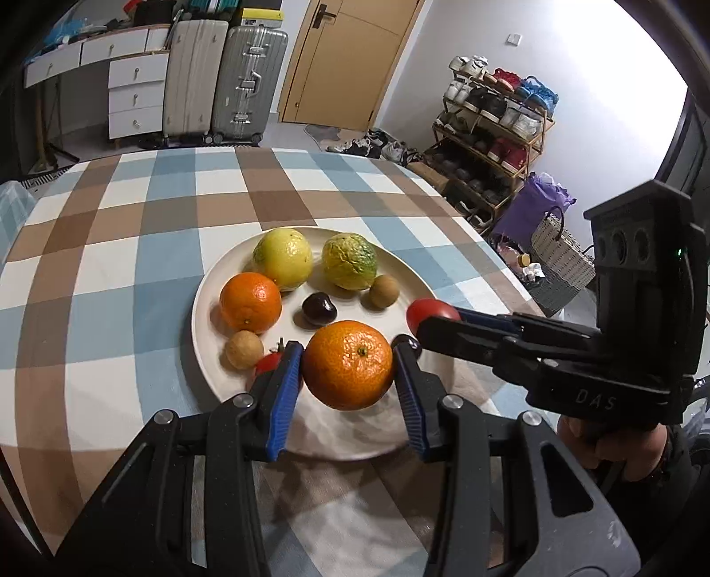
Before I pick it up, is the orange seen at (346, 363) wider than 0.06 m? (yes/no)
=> No.
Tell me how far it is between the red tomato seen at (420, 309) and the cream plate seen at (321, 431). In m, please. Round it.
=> Around 0.10 m.
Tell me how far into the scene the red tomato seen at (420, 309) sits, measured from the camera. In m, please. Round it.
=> Around 0.15 m.
